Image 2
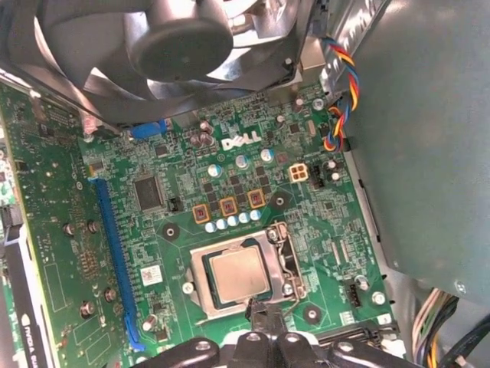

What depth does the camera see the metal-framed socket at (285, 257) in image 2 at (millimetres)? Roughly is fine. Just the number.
196
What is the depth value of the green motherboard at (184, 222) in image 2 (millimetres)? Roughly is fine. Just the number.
204
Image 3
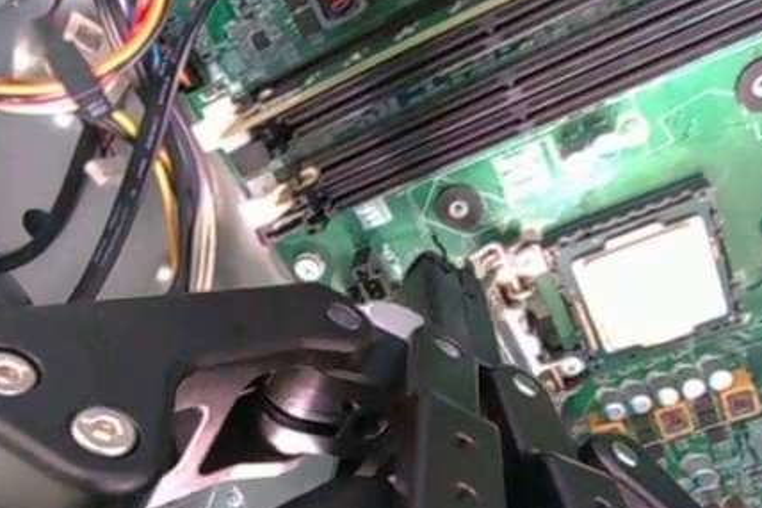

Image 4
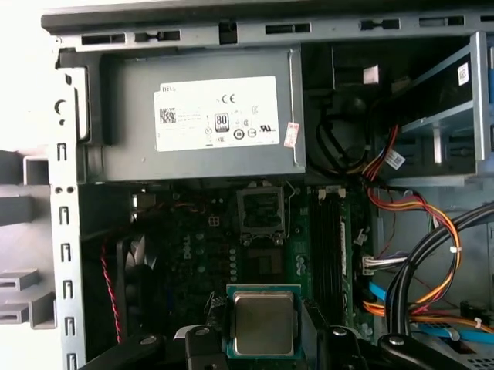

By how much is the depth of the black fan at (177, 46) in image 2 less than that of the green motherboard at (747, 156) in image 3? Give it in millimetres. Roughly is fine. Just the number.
68
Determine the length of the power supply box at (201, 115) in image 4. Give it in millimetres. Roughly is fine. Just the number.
125
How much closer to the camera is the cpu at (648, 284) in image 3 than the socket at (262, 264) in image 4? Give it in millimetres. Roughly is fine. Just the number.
152
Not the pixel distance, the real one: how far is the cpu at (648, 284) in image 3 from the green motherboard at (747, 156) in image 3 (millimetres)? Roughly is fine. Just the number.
38
